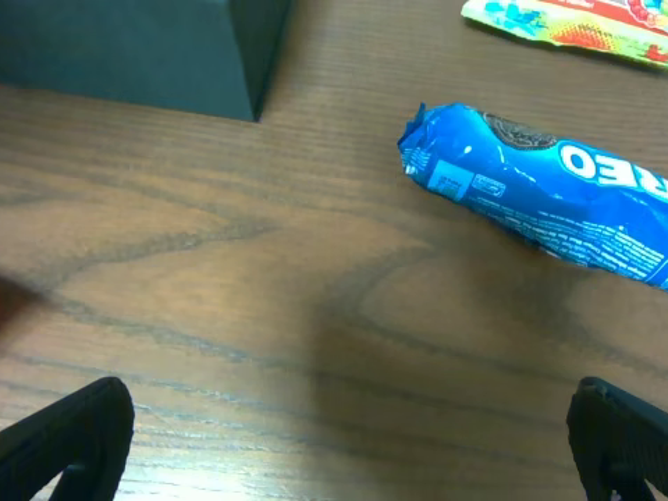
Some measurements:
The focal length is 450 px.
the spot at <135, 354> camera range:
200 millimetres.
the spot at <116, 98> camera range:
245 millimetres.
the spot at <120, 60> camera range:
215 millimetres.
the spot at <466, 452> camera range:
187 millimetres.
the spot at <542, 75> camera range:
261 millimetres.
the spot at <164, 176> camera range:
232 millimetres.
